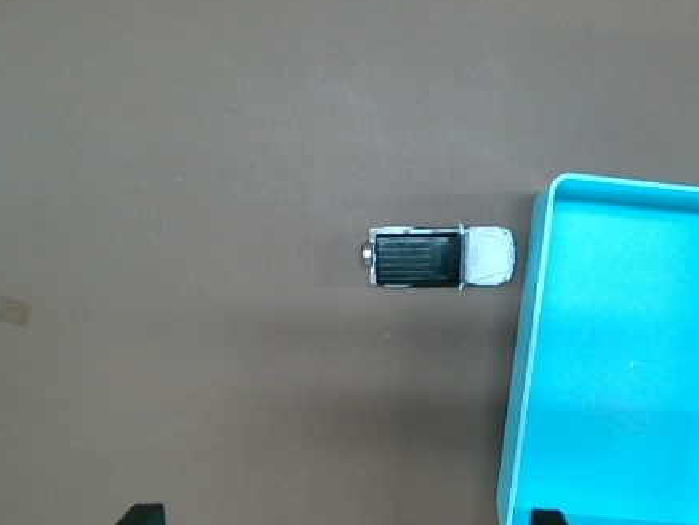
> If the wrist camera were remounted upside down, on which side of the white jeep toy seen at (437, 255) would the gripper show up in its photos, left or right?
Right
> If horizontal pixel positions are counted from the image's right edge, is the white jeep toy seen at (437, 255)'s value smaller or larger than the gripper's?
Smaller
> Sweeping your eyes across from the left edge, would the cyan bin seen at (517, 394) be seen after or before the midpoint?
After
